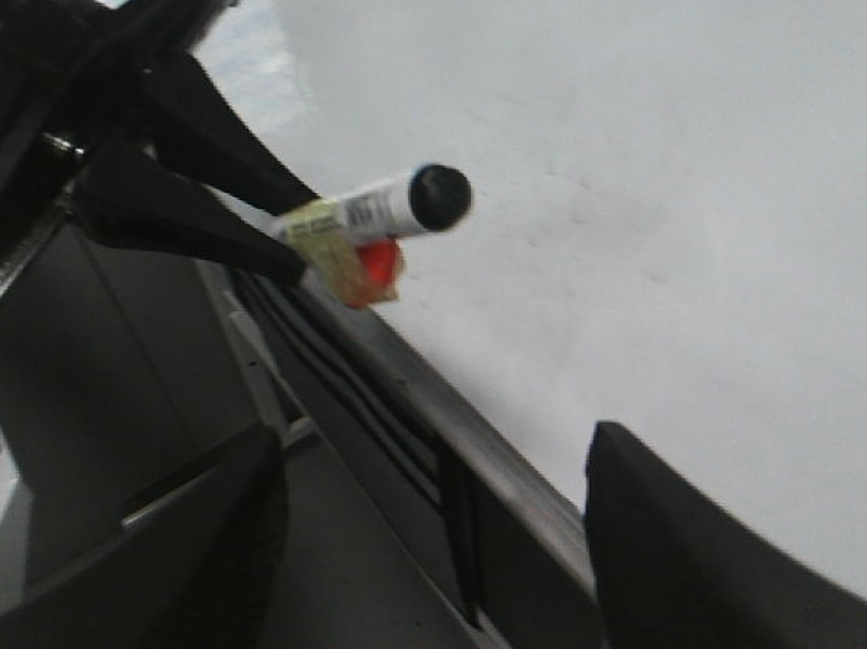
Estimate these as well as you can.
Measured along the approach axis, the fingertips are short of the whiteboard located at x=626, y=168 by 0.18 meters.
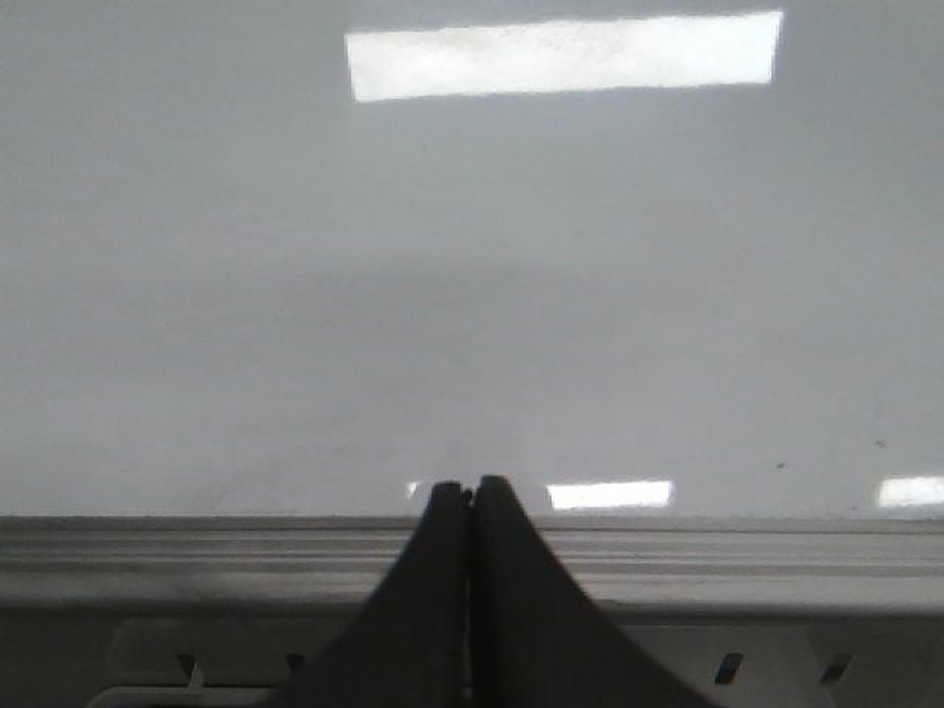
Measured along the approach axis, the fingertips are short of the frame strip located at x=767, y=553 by 0.03 meters.
